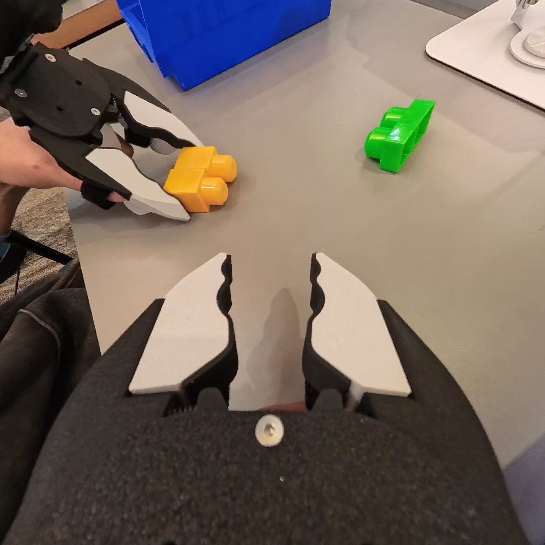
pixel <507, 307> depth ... 17 cm
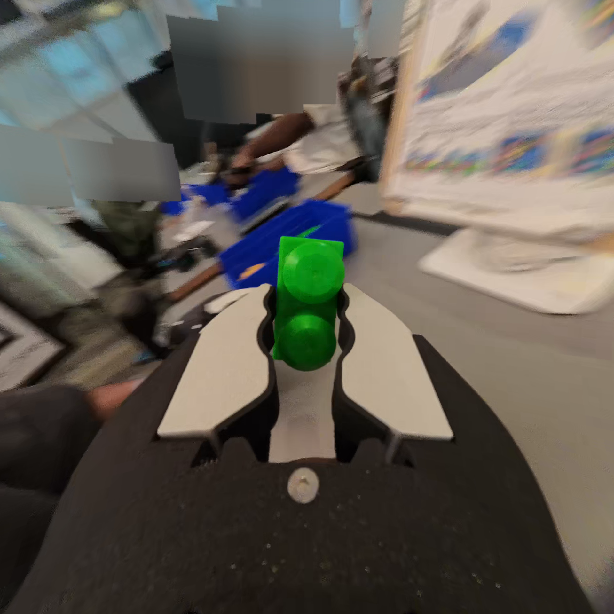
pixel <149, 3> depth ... 348 cm
